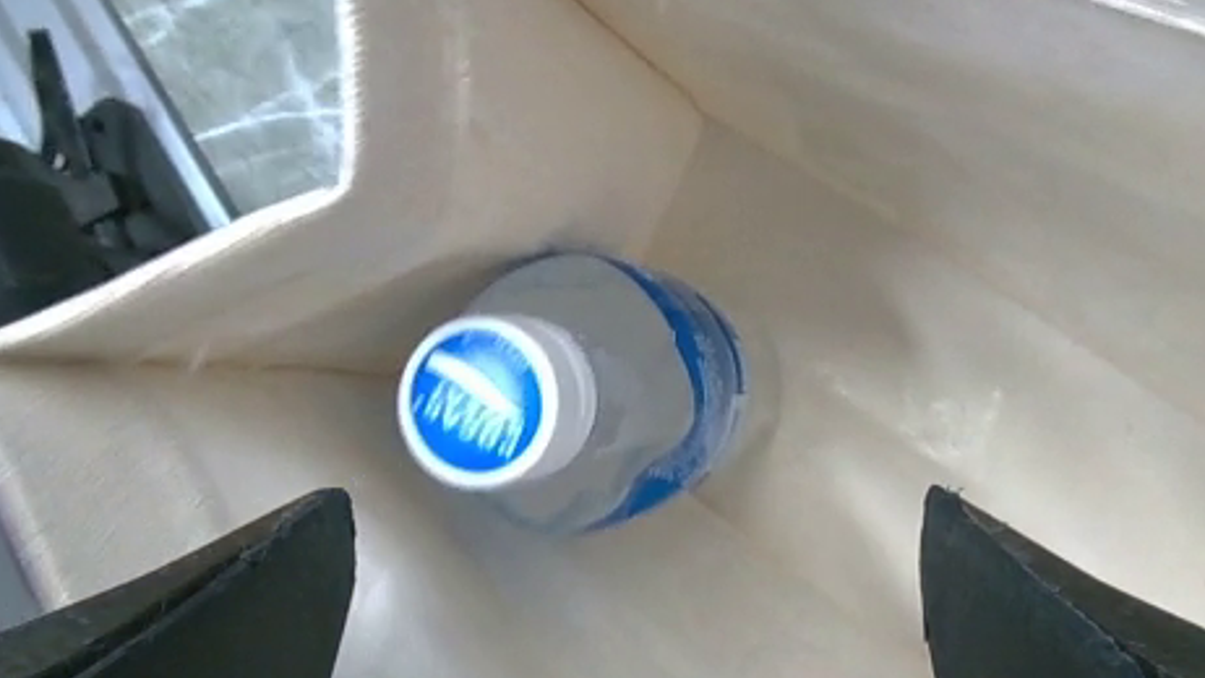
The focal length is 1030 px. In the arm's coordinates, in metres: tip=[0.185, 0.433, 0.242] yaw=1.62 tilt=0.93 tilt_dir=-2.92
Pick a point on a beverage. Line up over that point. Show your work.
Beverage: pixel (569, 400)
Spot straight below the gripper: (804, 457)
Gap right in the picture ≈ -0.019 m
Gap up in the picture ≈ 0.017 m
Picture right, in the arm's axes = (cos(yaw), sin(yaw)) = (cos(1.62), sin(1.62)) = (-0.049, 0.999)
Picture up, in the arm's axes = (-sin(yaw), cos(yaw)) = (-0.999, -0.049)
Move = gap right × picture right + gap up × picture up = -0.019 × (-0.049, 0.999) + 0.017 × (-0.999, -0.049) = (-0.016, -0.020) m
New position = tip + move = (0.185, 0.433) + (-0.016, -0.020) = (0.169, 0.413) m
Distance to move = √((-0.016)² + (-0.020)²) = 0.026 m
Lined up before the move (within 0.02 m)? 0.026 ≥ 0.02, so no
